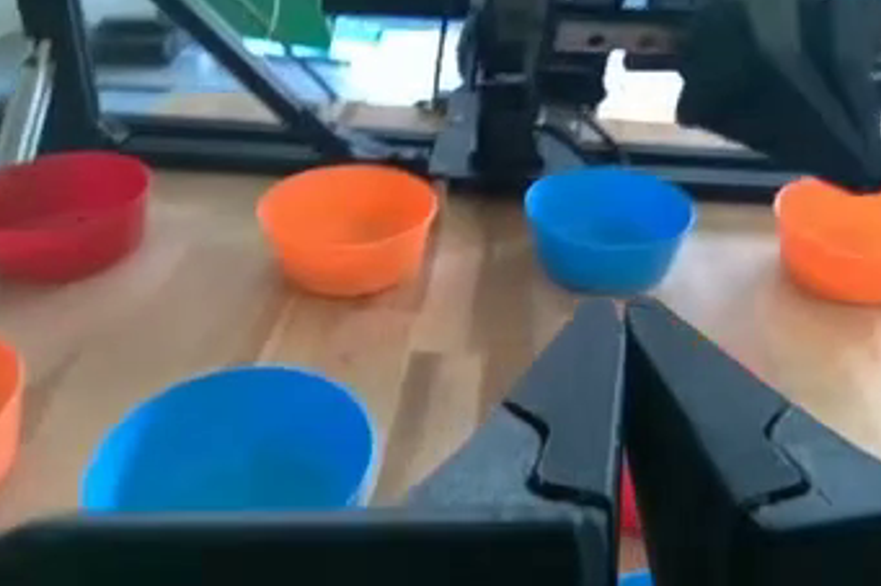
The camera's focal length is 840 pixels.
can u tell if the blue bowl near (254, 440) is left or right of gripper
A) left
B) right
A
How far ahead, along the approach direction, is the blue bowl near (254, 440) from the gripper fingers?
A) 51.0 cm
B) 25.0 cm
B
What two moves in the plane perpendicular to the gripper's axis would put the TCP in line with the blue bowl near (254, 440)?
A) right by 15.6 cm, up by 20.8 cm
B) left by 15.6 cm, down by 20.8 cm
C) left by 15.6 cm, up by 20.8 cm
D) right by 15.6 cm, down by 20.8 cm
B
